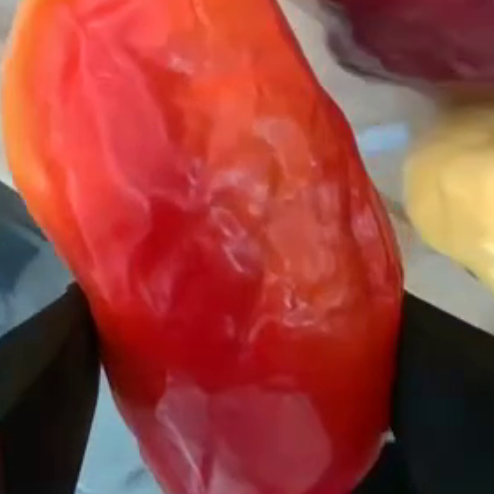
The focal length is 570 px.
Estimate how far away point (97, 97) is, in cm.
8.3
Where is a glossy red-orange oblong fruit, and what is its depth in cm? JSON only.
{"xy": [191, 179], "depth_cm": 8.1}
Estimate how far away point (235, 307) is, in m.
0.08
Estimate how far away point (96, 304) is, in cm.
8.9
